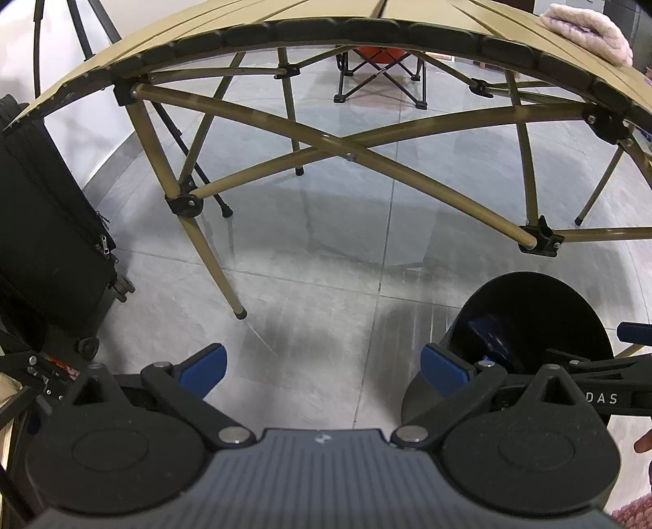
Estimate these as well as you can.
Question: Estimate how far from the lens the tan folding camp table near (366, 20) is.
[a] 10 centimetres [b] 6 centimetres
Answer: a

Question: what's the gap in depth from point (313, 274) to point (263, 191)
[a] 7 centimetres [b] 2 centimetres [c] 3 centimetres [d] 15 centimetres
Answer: d

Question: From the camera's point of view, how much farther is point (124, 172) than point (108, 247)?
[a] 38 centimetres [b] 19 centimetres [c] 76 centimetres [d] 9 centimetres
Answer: a

